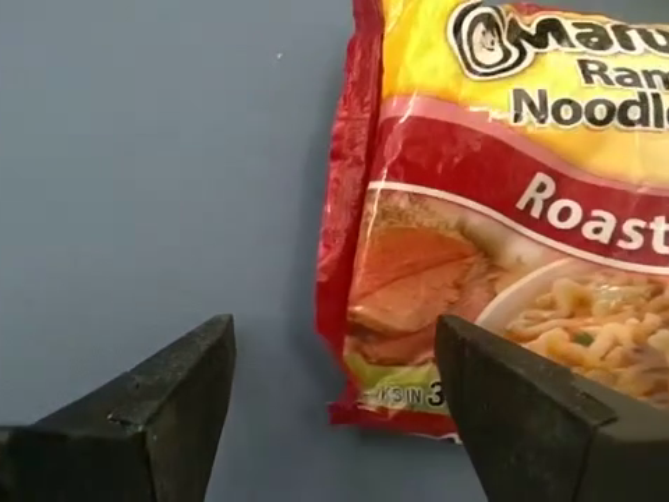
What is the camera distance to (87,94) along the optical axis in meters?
0.11

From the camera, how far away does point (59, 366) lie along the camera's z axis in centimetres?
9.4

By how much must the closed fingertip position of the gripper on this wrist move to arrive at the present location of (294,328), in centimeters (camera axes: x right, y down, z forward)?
(-1.1, -0.1, 0.4)

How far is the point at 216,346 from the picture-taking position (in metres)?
0.09

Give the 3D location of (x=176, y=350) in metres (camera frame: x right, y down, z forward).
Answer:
(-0.029, 0.019, 0.081)

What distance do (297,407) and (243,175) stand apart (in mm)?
61

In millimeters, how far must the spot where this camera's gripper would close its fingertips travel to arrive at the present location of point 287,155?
50

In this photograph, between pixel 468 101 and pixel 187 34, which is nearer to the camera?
pixel 468 101

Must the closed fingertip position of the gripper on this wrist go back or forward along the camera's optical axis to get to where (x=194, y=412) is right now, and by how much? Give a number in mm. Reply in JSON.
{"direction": "back", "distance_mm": 36}

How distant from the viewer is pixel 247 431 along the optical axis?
10.5cm

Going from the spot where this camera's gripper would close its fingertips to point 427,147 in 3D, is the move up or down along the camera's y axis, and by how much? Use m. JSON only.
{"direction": "up", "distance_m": 0.042}

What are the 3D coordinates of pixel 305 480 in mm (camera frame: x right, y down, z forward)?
(-7, 55, 107)

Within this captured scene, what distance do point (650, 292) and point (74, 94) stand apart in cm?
14.3

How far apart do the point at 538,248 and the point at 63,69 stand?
124 mm

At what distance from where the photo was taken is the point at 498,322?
0.10m

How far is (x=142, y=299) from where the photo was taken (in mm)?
105

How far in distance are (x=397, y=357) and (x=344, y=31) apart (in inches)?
3.90

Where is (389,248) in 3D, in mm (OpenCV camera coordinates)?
(11, 0, 96)

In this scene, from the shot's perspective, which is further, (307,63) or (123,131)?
(307,63)

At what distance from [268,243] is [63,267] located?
0.163ft

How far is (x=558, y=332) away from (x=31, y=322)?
11.4cm

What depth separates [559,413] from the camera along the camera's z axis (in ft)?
0.22

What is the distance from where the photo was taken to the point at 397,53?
10.4cm

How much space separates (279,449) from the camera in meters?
0.11

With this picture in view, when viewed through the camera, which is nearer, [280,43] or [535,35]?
[535,35]
